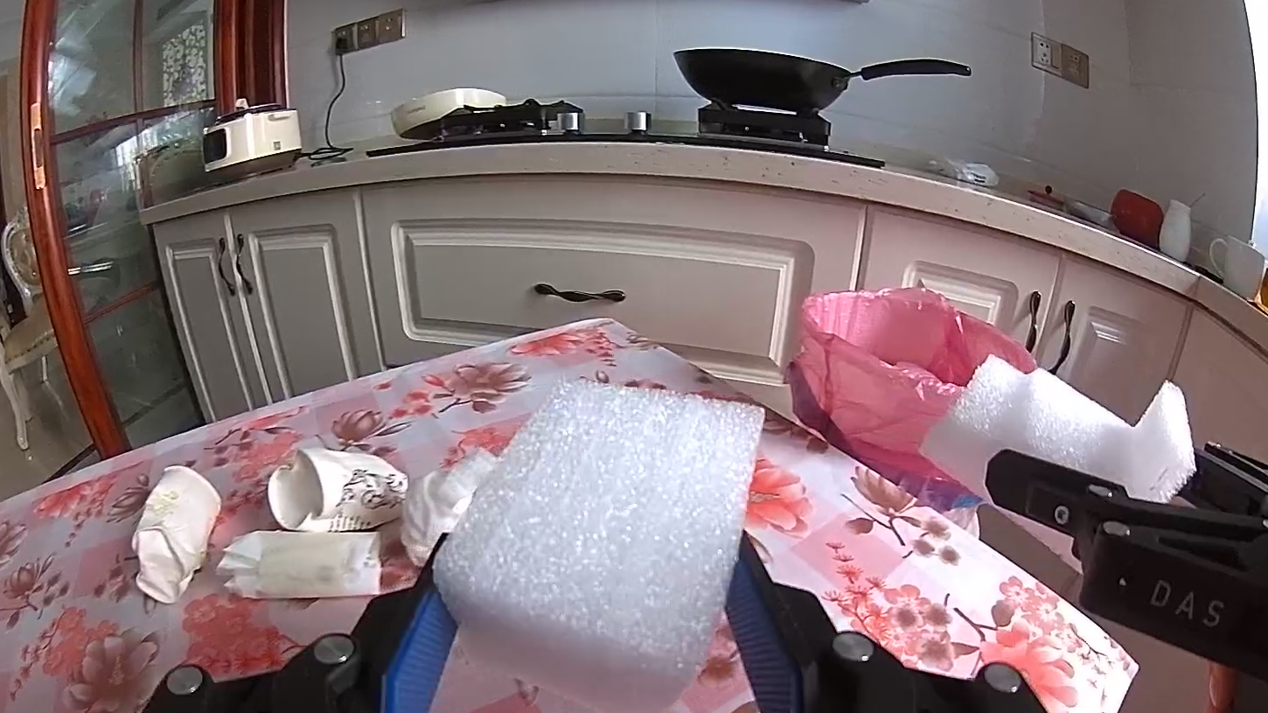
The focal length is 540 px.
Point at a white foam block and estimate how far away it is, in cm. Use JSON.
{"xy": [584, 571], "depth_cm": 9.3}
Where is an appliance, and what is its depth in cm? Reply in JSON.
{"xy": [258, 137], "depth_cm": 103.8}
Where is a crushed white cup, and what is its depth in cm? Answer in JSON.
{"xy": [326, 489], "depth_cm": 27.3}
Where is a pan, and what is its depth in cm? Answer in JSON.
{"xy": [754, 78], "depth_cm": 67.5}
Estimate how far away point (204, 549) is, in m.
0.272
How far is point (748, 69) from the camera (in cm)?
66.5
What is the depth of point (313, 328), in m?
0.923
